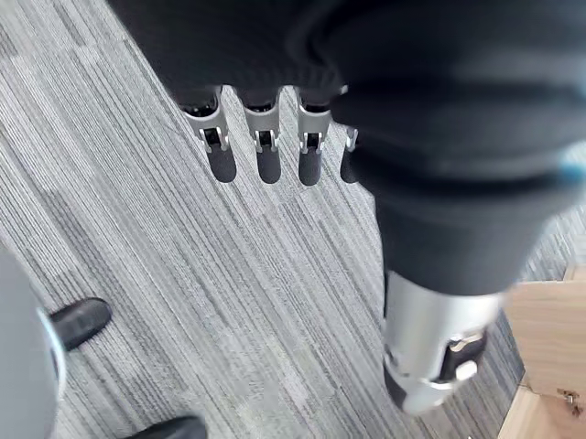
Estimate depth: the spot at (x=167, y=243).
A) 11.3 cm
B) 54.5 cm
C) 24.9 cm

B

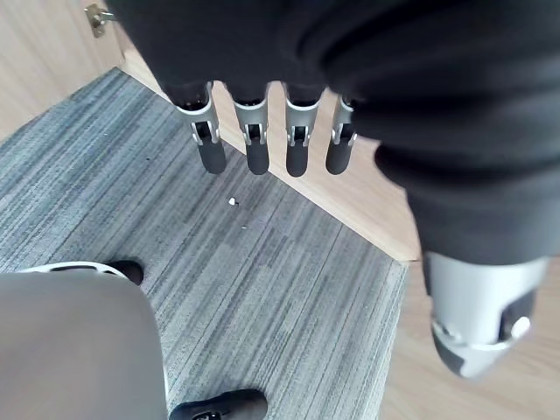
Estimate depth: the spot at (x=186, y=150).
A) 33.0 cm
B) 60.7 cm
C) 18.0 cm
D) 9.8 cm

B

